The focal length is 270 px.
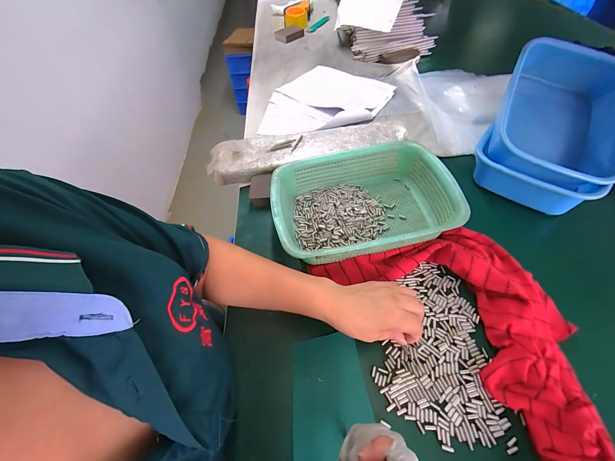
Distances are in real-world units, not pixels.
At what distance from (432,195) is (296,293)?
0.31m

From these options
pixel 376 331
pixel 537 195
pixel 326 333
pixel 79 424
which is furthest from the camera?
pixel 537 195

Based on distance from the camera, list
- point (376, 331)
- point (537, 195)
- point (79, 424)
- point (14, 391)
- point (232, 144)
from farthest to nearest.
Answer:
point (232, 144)
point (537, 195)
point (376, 331)
point (79, 424)
point (14, 391)

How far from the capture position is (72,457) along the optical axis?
0.15 meters

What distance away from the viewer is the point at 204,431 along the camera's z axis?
21.5 centimetres

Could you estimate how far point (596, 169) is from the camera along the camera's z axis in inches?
18.71

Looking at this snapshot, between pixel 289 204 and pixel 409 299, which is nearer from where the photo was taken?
pixel 409 299

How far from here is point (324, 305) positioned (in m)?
0.34

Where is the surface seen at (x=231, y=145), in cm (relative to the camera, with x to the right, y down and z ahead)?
(-17.0, -19.0, 60.2)

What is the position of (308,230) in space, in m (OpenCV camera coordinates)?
(0.003, 0.000, 0.485)

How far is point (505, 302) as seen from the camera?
37.6cm

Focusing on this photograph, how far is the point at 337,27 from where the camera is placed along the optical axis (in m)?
0.99

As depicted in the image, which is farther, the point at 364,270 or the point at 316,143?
the point at 316,143

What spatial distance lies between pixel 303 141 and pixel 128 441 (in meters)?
0.56

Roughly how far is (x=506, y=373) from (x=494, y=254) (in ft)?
0.60

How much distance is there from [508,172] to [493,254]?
166 mm

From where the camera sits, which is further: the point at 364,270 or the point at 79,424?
the point at 364,270

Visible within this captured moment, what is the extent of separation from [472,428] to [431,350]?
89 mm

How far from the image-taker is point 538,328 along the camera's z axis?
35.9cm

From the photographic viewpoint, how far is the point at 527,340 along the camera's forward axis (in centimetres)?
34.8

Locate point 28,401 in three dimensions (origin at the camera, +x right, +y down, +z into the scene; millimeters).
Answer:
(-144, 88, 138)

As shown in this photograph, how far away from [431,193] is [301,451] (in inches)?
17.14

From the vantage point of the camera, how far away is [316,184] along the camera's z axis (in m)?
0.55
